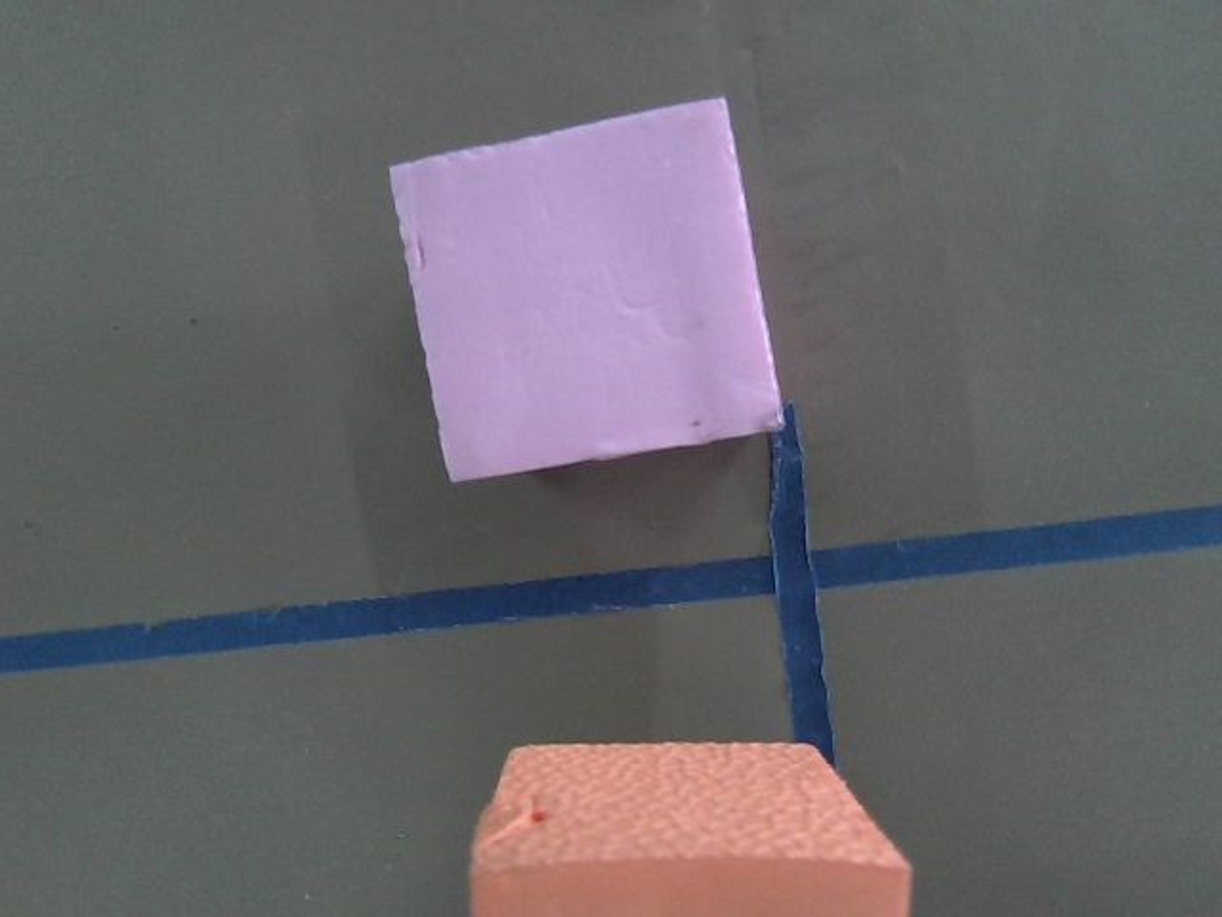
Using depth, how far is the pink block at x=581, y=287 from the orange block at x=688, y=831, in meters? 0.095 meters
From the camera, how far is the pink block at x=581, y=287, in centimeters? 15.9 centimeters
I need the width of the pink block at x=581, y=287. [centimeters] 6.2 centimeters
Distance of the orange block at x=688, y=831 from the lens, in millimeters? 99 millimeters
